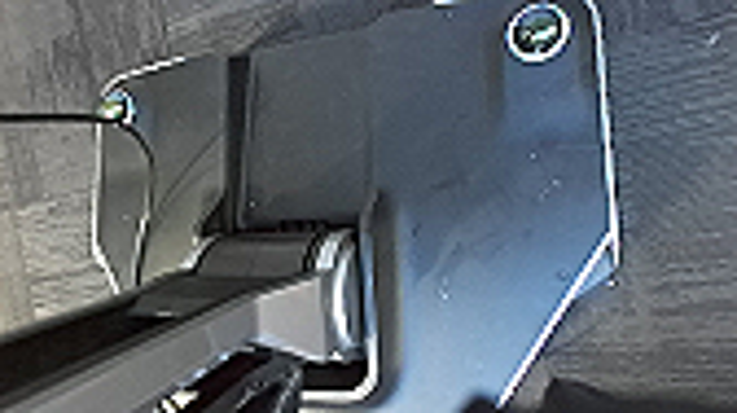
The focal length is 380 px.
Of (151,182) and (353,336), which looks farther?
(151,182)

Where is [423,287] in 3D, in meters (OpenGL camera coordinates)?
(0.069, -0.082, -0.403)

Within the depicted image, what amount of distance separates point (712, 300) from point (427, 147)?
1.751 ft

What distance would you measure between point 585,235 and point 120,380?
1.251 feet

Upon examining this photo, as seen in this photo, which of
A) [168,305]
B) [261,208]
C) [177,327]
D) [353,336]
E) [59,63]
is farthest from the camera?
[59,63]

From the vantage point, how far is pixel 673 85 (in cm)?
57.7

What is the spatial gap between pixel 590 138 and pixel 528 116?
6.0 centimetres

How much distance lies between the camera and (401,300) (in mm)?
407

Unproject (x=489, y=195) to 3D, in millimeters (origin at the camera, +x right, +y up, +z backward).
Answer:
(134, 15, -391)

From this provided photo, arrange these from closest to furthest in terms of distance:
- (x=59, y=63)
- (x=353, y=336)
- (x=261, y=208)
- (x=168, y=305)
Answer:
1. (x=168, y=305)
2. (x=353, y=336)
3. (x=261, y=208)
4. (x=59, y=63)

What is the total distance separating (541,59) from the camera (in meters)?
0.376

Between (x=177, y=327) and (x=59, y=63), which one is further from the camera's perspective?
(x=59, y=63)

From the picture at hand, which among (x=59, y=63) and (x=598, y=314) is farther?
(x=59, y=63)

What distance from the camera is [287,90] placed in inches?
20.31

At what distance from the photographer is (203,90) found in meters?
0.511

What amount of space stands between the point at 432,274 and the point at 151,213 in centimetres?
38.9

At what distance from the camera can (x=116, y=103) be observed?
21.12 inches

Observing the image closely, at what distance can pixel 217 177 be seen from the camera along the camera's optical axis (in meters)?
0.496

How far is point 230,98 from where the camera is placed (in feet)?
1.653

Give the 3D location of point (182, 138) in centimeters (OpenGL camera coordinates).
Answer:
(-23.8, 9.7, -51.7)

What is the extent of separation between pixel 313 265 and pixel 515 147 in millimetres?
232

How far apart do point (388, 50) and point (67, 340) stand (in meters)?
0.391

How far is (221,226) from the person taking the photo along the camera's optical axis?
1.571ft
